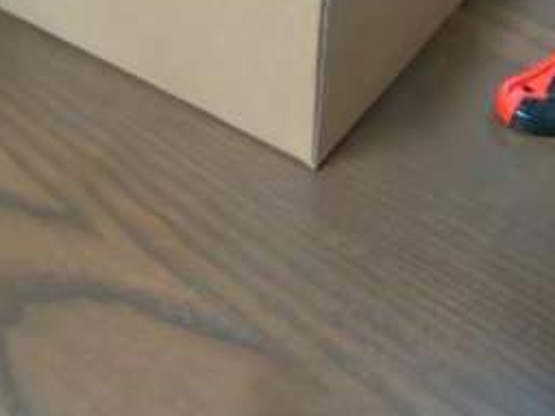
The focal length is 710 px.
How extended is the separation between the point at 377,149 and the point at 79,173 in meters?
0.12

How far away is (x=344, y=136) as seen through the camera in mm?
296

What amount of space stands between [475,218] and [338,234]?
52 mm

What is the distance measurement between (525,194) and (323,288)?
3.51 inches

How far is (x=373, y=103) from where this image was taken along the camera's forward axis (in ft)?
1.01

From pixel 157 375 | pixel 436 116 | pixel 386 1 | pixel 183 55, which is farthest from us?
pixel 436 116

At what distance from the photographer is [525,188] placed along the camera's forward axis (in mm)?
280

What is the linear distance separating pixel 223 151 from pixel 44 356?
0.11m

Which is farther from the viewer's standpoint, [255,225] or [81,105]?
[81,105]

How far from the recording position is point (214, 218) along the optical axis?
27.0 cm

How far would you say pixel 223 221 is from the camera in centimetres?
26.9

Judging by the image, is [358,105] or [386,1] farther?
[358,105]

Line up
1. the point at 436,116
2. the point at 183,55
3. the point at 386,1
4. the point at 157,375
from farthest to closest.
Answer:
the point at 436,116 > the point at 183,55 > the point at 386,1 > the point at 157,375

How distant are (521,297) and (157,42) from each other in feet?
0.56

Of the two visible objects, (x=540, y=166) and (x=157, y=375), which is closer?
(x=157, y=375)

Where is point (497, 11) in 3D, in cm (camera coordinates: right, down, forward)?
(10.5, -9.5, 34.7)

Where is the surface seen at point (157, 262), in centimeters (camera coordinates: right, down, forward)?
(-4.4, 2.0, 25.8)

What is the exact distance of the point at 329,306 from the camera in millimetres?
247

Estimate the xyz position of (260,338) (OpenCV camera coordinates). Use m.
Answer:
(-0.006, 0.044, 0.239)

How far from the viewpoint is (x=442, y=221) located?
27.0 centimetres

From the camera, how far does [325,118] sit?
266 mm

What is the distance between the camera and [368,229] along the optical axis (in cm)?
26.7

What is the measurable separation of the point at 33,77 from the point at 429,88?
0.18m
